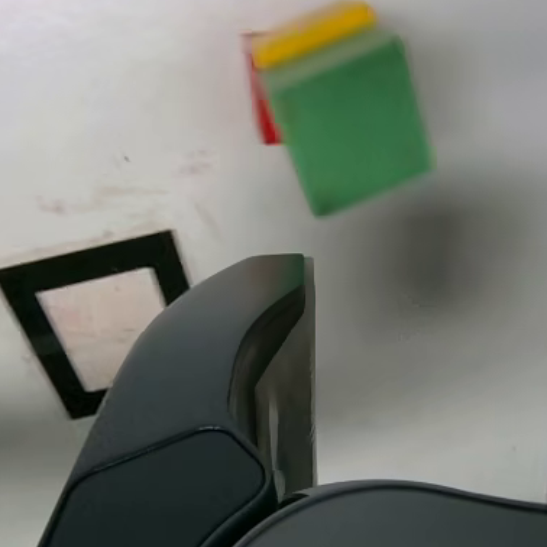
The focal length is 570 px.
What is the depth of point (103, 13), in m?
0.238
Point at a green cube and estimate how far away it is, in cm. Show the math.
Location: (349, 122)
Edges: (286, 146), (414, 95)
Span in the image = sqrt((414 - 286)**2 + (146 - 95)**2) = 138 px
Real span ~ 4.2 cm
Depth = focal length * real span / span in the image = 570 * 4.2 / 138 = 17.3 cm
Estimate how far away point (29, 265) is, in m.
0.292
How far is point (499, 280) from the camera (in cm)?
34.1
